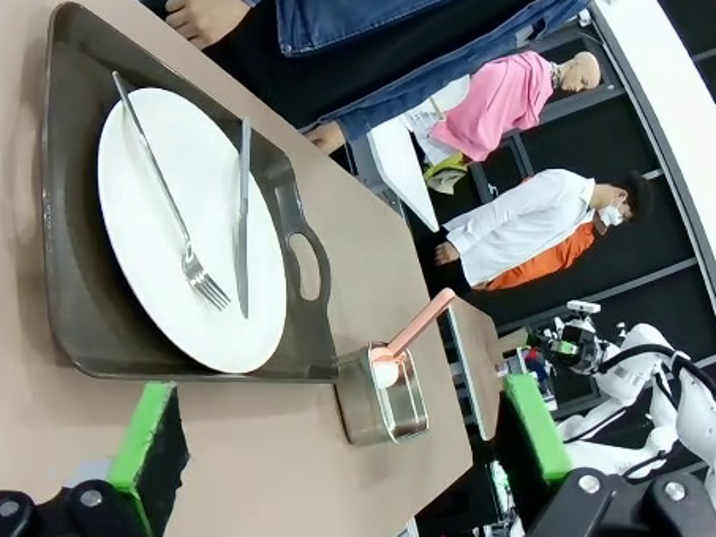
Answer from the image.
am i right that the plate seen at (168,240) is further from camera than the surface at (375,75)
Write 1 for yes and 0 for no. 0
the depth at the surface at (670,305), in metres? 4.078 metres
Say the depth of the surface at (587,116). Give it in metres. 4.416 metres
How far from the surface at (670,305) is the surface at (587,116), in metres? 1.694 metres
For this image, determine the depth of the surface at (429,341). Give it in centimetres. 118.2 centimetres
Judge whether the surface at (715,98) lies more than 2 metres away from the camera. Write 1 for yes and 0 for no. 1
